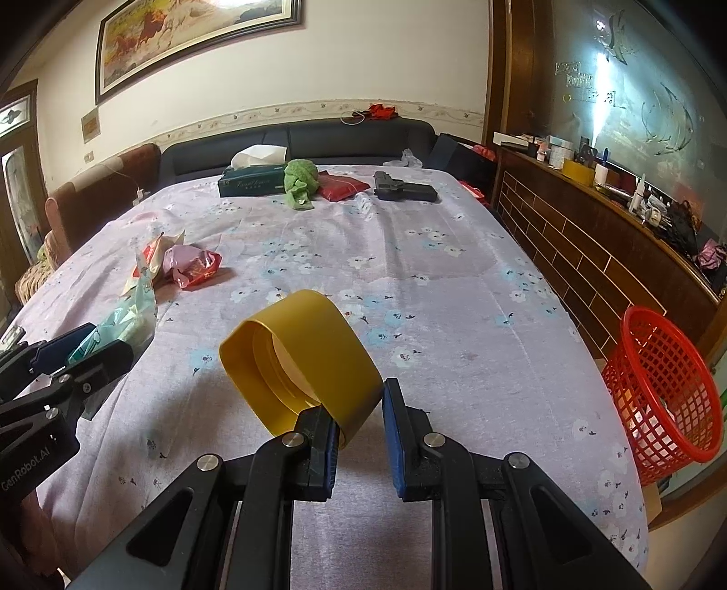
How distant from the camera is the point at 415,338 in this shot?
0.731ft

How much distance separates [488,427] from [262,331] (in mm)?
152

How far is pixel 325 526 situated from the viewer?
0.117 meters

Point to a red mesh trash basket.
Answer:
(664, 390)

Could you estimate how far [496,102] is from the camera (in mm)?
1027

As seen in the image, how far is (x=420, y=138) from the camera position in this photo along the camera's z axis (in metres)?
1.285

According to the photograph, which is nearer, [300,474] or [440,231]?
[300,474]

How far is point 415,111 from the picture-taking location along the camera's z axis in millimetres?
1360

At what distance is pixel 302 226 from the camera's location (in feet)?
1.227

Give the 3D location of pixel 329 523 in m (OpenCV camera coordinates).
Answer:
(-0.016, 0.113, 0.118)

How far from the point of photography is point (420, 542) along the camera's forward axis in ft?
0.358

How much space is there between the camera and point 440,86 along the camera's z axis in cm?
123.0

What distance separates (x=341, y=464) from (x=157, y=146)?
2390mm

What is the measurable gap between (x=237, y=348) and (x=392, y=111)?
1.698 metres

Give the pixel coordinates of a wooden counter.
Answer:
(591, 218)

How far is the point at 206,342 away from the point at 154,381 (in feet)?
0.193

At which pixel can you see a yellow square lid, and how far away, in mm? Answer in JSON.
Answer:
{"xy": [300, 359], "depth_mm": 93}

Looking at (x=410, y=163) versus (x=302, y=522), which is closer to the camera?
(x=302, y=522)

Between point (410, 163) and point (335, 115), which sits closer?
point (410, 163)

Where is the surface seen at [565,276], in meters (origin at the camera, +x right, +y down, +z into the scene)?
(0.597, -0.107, 0.635)
